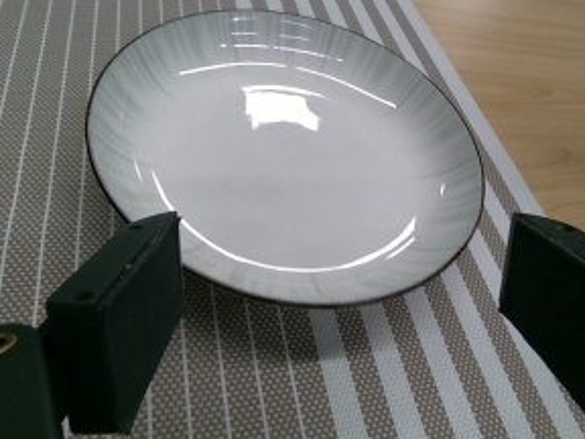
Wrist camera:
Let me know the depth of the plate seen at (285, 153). 230 mm
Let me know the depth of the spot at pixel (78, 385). 67 mm
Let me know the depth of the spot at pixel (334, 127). 250 mm
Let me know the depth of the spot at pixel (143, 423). 148 mm
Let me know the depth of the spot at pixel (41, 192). 190 mm
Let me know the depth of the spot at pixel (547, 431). 173 mm
